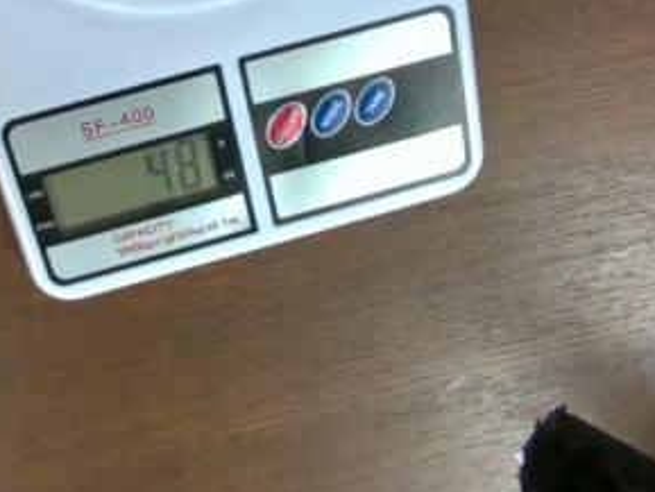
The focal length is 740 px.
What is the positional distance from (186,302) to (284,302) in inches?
1.36

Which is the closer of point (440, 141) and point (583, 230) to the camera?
point (440, 141)

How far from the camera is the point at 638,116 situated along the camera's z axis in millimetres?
283

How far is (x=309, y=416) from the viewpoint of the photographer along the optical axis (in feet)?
0.913

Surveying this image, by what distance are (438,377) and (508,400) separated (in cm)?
3.1

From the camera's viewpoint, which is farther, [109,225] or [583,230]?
[583,230]

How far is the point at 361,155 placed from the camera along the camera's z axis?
240 millimetres

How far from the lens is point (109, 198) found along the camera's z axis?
0.220 m

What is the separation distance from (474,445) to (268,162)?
5.63 inches

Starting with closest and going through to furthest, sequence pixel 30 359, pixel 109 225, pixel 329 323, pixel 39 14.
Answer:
pixel 39 14, pixel 109 225, pixel 30 359, pixel 329 323

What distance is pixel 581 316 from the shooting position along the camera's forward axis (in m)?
0.299

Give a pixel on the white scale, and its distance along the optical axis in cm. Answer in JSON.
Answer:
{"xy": [216, 17], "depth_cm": 21.0}

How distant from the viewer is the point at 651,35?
0.277m

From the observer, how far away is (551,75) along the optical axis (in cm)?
27.0

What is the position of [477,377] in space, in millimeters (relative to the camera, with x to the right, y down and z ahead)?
(54, 48, 293)

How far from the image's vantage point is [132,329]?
25.2 cm

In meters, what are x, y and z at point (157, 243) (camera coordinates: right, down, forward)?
(-0.054, -0.001, 0.230)

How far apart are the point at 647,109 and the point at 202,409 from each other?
19.2 centimetres
